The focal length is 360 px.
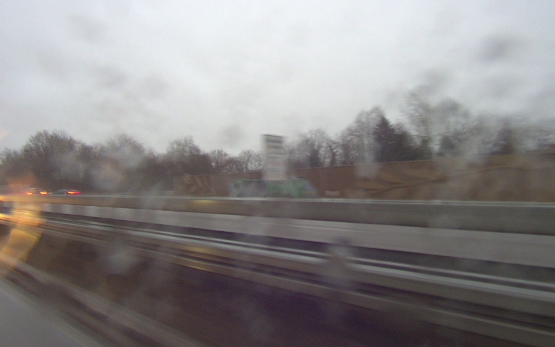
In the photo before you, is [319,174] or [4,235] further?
[319,174]

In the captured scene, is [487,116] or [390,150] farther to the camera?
[390,150]

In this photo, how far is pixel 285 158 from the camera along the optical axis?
86.3ft

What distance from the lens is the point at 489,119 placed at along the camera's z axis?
5254cm

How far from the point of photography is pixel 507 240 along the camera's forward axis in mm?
2344

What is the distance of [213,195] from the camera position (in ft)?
145

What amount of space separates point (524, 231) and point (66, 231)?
758 cm

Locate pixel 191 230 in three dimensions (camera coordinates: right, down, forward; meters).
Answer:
(-2.66, 1.69, 10.95)

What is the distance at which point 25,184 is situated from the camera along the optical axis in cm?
7888

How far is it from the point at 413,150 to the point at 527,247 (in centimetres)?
5492

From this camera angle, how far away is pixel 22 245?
8.86m

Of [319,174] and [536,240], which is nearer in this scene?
[536,240]

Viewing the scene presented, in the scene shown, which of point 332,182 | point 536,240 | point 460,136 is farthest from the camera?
point 460,136

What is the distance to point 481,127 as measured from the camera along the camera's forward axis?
5274cm

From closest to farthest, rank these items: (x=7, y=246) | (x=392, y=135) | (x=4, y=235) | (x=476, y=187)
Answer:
1. (x=7, y=246)
2. (x=4, y=235)
3. (x=476, y=187)
4. (x=392, y=135)

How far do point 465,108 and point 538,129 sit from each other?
16.4 meters

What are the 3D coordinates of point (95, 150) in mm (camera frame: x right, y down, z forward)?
(-37841, -4515, 74343)

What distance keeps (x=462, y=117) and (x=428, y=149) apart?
397 inches

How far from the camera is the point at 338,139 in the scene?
50205 mm

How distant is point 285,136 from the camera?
26015 mm

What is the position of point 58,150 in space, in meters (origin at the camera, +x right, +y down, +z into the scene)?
(-48.60, -4.98, 79.30)

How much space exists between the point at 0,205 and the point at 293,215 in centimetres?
1257

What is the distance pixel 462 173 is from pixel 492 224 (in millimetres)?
23438
